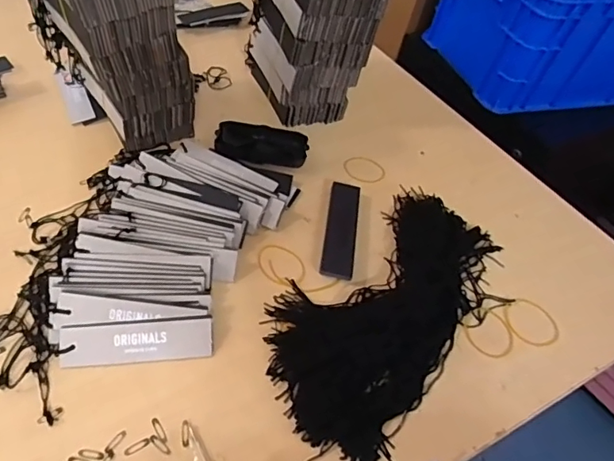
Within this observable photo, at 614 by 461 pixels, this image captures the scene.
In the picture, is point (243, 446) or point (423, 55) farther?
point (423, 55)

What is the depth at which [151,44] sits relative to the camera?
441 mm

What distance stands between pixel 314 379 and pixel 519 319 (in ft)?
0.70

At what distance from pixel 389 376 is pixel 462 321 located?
99 mm

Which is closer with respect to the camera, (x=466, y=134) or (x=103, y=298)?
(x=103, y=298)

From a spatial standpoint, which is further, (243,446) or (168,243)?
(168,243)

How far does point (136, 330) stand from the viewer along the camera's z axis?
0.41 meters

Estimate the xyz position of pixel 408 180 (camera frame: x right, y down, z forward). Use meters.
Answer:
(0.120, -0.063, 0.613)

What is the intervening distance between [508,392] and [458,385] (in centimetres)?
4.3

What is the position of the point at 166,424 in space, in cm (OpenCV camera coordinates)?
(-11.1, 14.9, 38.8)

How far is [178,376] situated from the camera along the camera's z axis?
41.0cm

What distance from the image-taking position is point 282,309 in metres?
0.47

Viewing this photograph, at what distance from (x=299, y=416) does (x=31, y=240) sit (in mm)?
301

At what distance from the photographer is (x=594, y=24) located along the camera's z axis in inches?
34.02

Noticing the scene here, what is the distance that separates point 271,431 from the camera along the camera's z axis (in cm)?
40.4

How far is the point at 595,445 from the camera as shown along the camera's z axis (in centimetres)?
118.7

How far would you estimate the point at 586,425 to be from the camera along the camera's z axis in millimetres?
1205

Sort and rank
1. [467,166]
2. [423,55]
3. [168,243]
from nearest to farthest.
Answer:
[168,243] < [467,166] < [423,55]

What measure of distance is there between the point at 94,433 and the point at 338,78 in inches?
17.86

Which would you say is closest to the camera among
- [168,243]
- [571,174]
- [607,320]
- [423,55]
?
[168,243]

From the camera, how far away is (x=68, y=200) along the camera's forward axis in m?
0.50

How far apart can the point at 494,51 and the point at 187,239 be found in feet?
2.32

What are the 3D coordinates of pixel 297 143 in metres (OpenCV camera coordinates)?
(-0.014, -0.107, 0.590)
